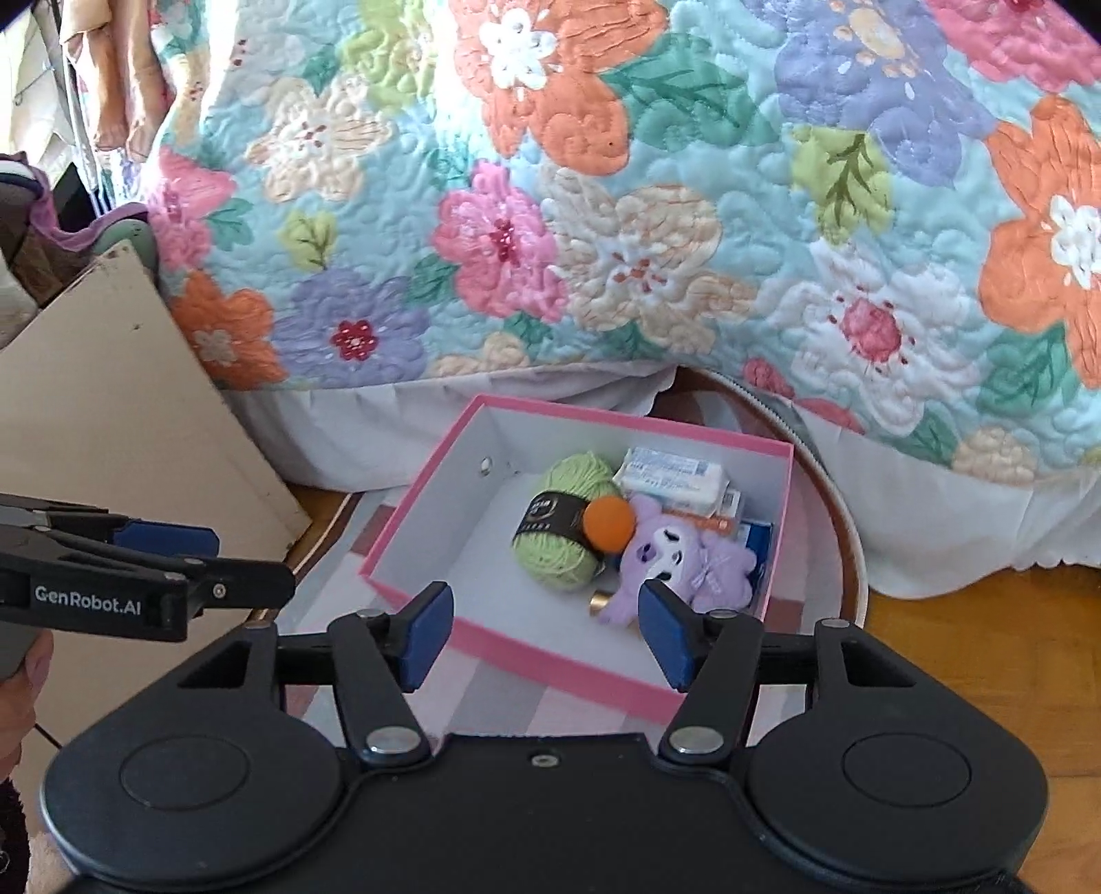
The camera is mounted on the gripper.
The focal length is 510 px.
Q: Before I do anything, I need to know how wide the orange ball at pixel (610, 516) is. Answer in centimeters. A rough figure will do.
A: Best guess: 4 centimeters.
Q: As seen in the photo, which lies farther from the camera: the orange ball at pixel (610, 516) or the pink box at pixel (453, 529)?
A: It's the pink box.
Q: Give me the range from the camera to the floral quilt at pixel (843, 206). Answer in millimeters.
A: 204 millimeters, roughly.
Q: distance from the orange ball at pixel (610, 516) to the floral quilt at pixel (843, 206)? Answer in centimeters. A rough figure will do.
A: About 27 centimeters.
